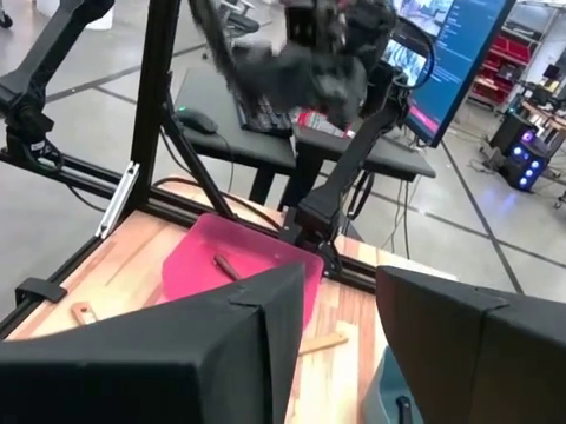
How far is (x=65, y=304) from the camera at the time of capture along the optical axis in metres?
0.587

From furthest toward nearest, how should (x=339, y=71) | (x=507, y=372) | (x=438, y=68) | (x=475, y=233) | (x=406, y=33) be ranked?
(x=475, y=233)
(x=406, y=33)
(x=438, y=68)
(x=339, y=71)
(x=507, y=372)

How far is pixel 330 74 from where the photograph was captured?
0.381 meters

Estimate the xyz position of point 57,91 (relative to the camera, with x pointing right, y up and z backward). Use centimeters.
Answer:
(-165.6, 88.9, -292.5)

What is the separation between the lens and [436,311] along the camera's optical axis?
0.250ft

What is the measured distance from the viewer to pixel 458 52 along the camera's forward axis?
0.850 m

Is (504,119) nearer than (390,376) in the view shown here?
No

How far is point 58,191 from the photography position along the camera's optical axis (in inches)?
81.25

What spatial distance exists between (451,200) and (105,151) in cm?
304.0

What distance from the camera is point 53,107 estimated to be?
2.719 m

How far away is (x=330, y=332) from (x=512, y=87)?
566.9 centimetres

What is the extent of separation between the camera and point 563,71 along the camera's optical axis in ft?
15.321

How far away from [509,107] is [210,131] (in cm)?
532.8

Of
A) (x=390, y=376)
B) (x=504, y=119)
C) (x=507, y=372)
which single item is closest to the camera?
(x=507, y=372)

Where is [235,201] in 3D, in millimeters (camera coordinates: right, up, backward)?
(-113, 24, -931)

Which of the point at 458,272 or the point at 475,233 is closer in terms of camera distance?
the point at 458,272

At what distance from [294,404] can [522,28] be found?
591.4cm

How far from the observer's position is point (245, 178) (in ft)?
7.608

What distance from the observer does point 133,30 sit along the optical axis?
15.531 ft

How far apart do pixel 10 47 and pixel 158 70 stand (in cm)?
348.3

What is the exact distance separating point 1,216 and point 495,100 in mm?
5707

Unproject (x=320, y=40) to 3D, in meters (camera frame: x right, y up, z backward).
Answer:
(0.039, 0.180, -0.399)

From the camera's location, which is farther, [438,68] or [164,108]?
[438,68]
